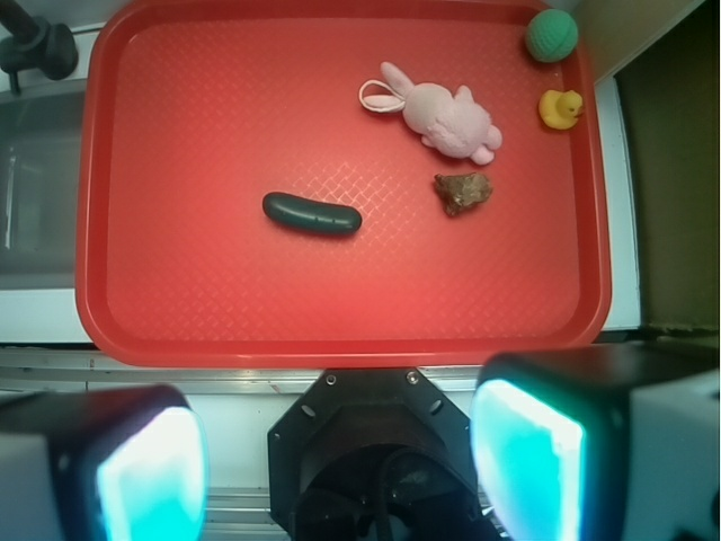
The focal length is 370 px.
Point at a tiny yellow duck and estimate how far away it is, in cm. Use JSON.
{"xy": [559, 107], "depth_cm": 28.2}
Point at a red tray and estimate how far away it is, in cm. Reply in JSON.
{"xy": [168, 304], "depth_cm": 28.5}
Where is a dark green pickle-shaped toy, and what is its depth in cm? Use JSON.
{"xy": [312, 214], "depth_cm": 27.1}
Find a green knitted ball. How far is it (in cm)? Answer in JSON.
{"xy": [552, 34], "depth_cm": 27.4}
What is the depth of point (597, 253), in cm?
27.9
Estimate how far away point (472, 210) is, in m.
0.295
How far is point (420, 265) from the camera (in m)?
0.291
